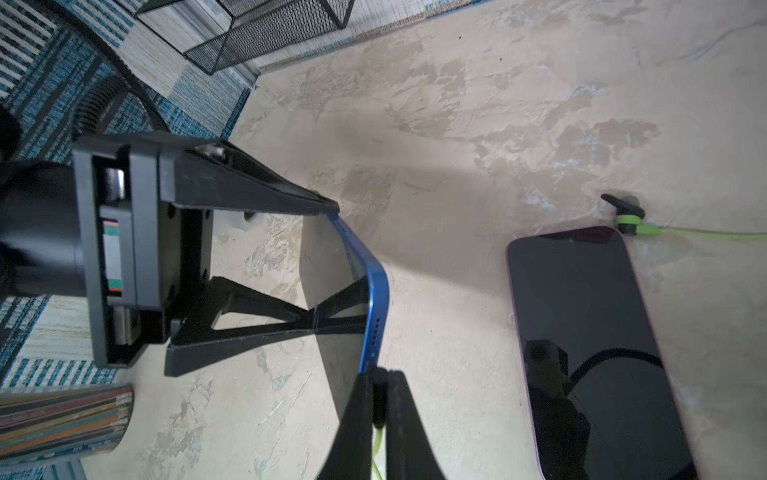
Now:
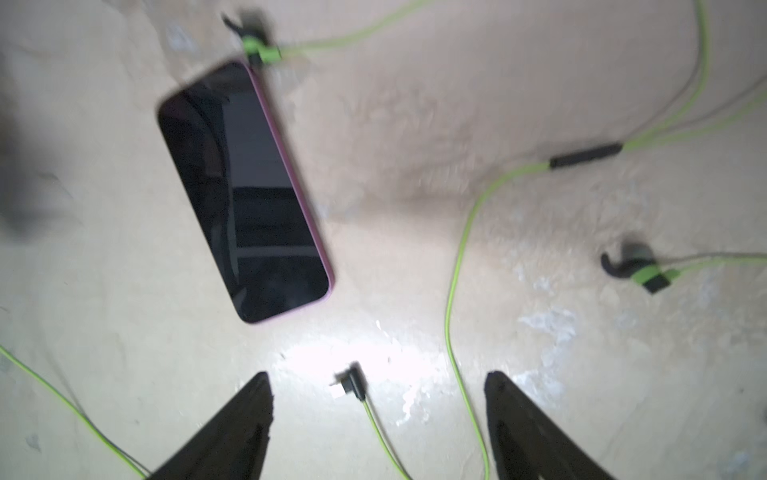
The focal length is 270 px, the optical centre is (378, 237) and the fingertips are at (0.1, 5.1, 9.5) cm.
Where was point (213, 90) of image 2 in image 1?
[573, 244]
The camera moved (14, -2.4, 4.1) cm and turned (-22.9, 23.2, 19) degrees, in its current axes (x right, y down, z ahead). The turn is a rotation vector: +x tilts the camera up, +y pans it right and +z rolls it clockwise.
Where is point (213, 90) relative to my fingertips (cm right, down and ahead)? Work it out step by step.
In image 1: (573, 244)
Lens distortion: small
Corrected for the turn = (573, 244) rotated by (22.9, -23.2, -19) degrees = (426, 96)
Disparity in x = 426 - 213 = 213 px
Pixels from centre = 426 - 378 = 48 px
Depth = (focal length * move right - pixels from centre * move ahead) / disparity = (270 * 14 - 48 * 4.1) / 213 = (3780 - 196.8) / 213 = 3583.2 / 213 = 16.8 cm
Right of the camera ~ -10.3 cm
Down from the camera ~ -8.6 cm
From the fingertips = (right, down, depth) - fingertips = (-10.3, -8.6, 16.8) - (0.1, 5.1, 9.5) = (-10.4, -13.7, 7.3) cm
Would closing now pinch that exact spot? no
